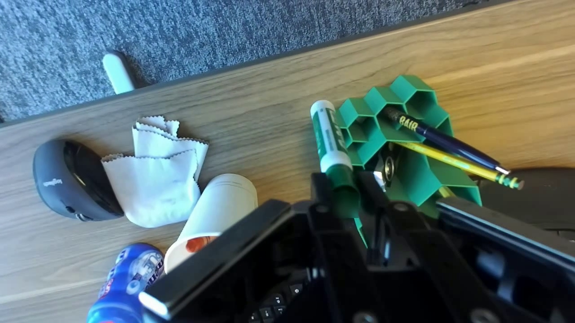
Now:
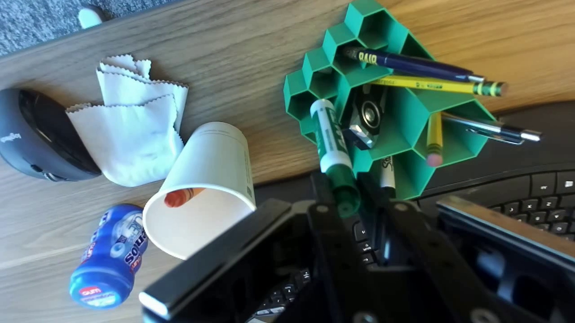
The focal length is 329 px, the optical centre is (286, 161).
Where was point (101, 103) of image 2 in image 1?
[132, 154]
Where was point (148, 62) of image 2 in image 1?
[177, 122]
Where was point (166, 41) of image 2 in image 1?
[194, 106]
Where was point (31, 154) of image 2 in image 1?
[67, 197]
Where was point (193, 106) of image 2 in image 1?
[211, 159]
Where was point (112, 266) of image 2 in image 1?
[127, 302]
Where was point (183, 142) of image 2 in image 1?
[200, 191]
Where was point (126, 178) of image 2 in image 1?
[145, 220]
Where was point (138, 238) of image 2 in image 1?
[151, 277]
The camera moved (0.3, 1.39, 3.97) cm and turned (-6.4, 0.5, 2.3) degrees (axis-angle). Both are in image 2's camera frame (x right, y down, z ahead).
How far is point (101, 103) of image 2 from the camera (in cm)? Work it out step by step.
Match in image 1: (132, 154)
Lens distortion: small
Without the rotation = (132, 154) rotated by (6.4, -0.5, -2.3) degrees = (126, 123)
Shift in x = 126 − 101 = 25 px
Pixels from centre = 126 − 286 = -160 px
Depth = (focal length × move right − pixels from centre × move ahead) / shift = (329 × 0.3 − (-160) × 3.97) / 25 = (98.7 − (-635.2)) / 25 = 733.9 / 25 = 29.4 cm
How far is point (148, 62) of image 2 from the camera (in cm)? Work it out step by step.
Match in image 1: (177, 122)
Lens distortion: small
Without the rotation = (177, 122) rotated by (6.4, -0.5, -2.3) degrees = (169, 89)
Shift in y = 89 − 62 = 27 px
Pixels from centre = 89 − 161 = -72 px
Depth = (focal length × move down − pixels from centre × move ahead) / shift = (329 × 1.39 − (-72) × 3.97) / 27 = (457.31 − (-285.84)) / 27 = 743.15 / 27 = 27.5 cm
